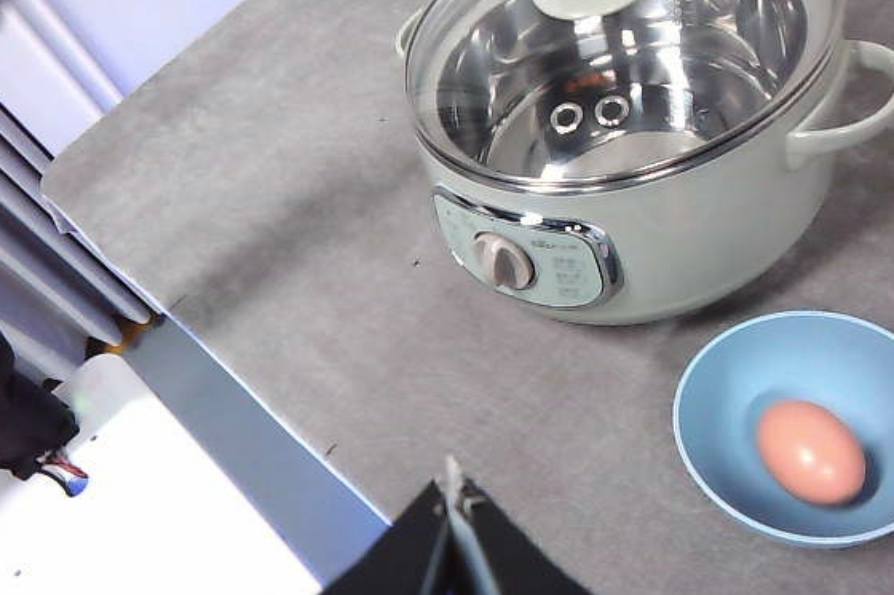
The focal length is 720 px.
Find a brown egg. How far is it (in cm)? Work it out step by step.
Pixel: (811, 450)
Edges: (783, 486), (839, 419)
Span in pixels = sqrt((839 - 783)**2 + (486 - 419)**2) = 87 px
Actual span ~ 4.4 cm
Depth = focal length * actual span / span in pixels = 720 * 4.4 / 87 = 36.4 cm
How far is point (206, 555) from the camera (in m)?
0.474
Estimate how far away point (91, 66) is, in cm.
135.2
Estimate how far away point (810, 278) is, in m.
0.434
